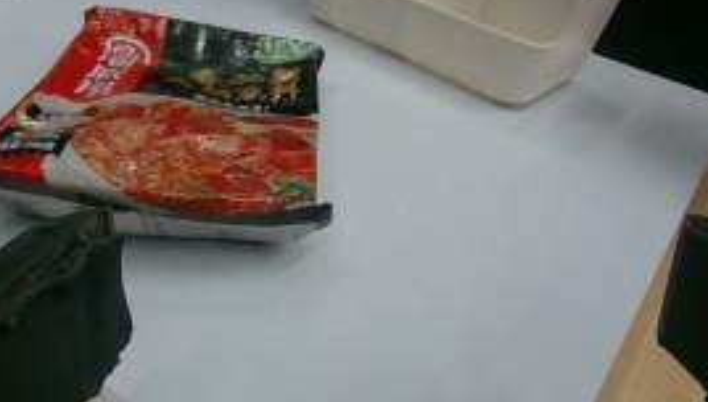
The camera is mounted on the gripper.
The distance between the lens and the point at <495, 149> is 14.6in.
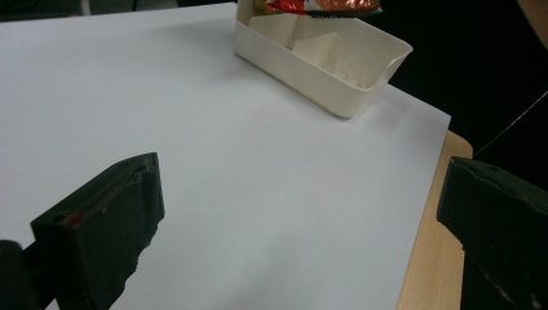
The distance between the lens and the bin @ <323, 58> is 18.3in.
